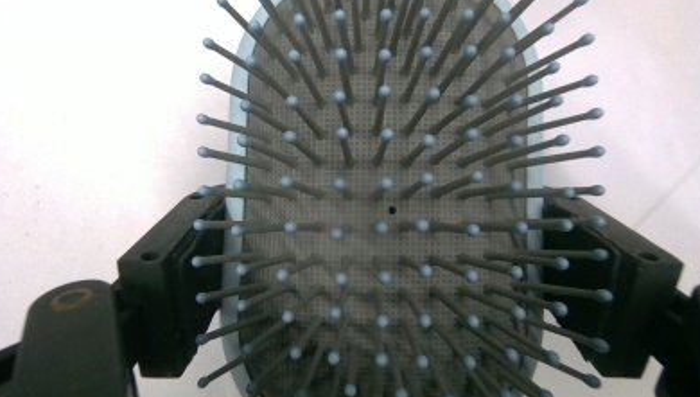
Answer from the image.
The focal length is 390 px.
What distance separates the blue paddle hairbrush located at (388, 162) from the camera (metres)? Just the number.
0.080
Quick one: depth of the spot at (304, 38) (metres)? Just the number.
0.079
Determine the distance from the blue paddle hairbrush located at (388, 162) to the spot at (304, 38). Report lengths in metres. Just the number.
0.030
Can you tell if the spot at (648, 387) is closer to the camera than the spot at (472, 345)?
No.
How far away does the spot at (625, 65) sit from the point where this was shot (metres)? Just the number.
0.136
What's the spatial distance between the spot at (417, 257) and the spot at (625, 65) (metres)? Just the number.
0.116
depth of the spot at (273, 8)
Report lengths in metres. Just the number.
0.079
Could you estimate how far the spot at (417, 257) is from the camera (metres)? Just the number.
0.078
